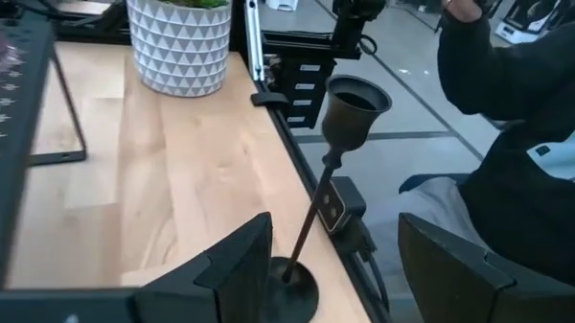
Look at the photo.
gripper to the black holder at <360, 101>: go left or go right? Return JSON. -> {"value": "right"}
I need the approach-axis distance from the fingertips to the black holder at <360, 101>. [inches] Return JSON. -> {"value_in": 2.3}
